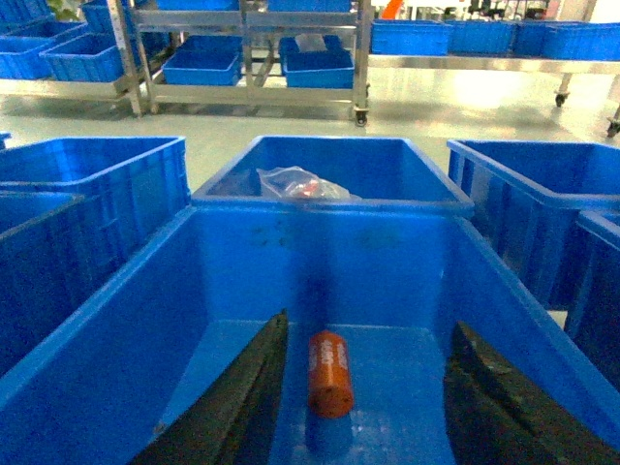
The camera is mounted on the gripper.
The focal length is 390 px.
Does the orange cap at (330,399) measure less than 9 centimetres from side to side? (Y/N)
Y
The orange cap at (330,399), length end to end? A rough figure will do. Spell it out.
nine centimetres
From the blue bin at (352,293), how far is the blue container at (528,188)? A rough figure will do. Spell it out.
twenty-seven centimetres
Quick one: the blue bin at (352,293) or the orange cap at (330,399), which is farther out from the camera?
the blue bin
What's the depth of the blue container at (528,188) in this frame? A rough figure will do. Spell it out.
fifty-one centimetres
